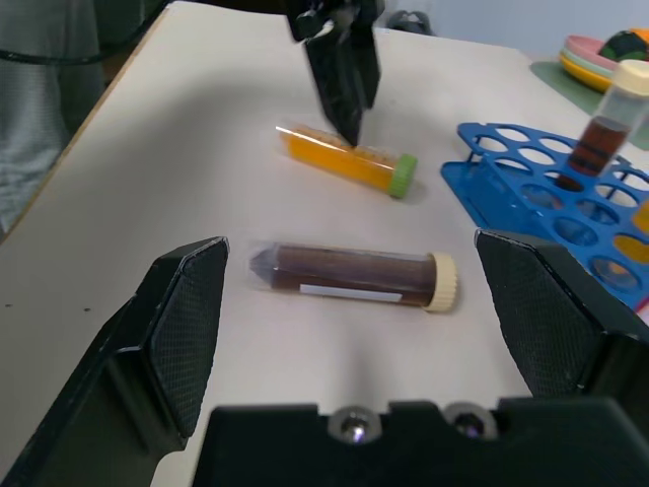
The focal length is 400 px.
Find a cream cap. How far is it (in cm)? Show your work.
Position in the image: (442, 301)
Edges: (437, 311), (445, 254)
Span in the image = √((445 − 437)² + (311 − 254)²) = 58 px
Real span ≈ 3.2 cm
Distance = focal length × real span / span in the image = 400 × 3.2 / 58 = 22.1 cm
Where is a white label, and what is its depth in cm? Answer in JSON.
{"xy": [307, 289], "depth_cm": 21.2}
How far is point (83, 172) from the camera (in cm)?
26.3
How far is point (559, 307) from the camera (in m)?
0.070
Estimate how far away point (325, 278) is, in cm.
20.8
